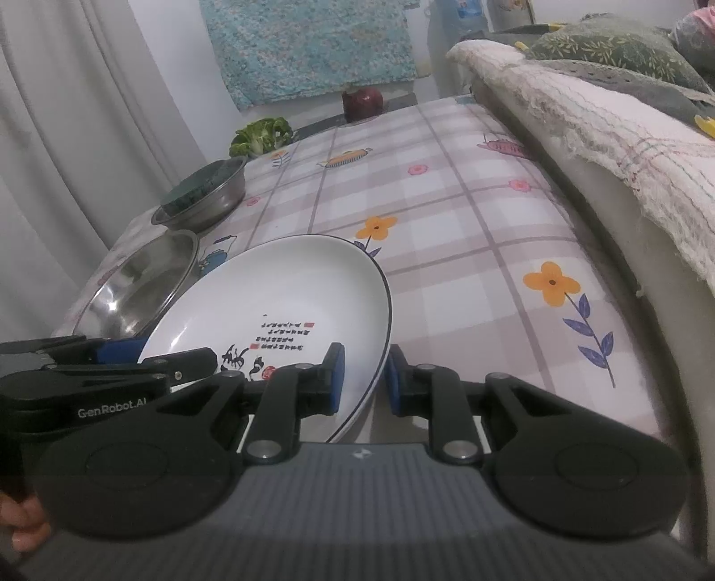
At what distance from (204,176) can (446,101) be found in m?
0.408

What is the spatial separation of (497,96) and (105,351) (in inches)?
21.80

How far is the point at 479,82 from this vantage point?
51.8 cm

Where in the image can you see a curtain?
(67, 134)

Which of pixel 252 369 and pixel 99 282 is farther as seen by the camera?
pixel 99 282

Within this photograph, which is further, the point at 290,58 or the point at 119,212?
the point at 290,58

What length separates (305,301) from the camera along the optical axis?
0.200 m

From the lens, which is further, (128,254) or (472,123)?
(128,254)

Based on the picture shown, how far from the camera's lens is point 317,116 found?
2027mm

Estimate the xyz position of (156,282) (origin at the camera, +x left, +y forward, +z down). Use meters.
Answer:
(0.240, 0.337, 0.012)

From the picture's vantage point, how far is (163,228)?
50.4cm

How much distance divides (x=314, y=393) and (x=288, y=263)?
0.134 meters

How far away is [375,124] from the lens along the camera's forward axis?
19.98 inches

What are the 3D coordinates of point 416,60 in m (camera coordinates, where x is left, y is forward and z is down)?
(-0.329, 1.734, -1.298)

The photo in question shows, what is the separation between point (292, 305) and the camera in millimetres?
202

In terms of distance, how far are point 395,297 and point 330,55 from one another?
2048 millimetres

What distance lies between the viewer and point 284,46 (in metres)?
1.695

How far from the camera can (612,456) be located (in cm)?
4.3
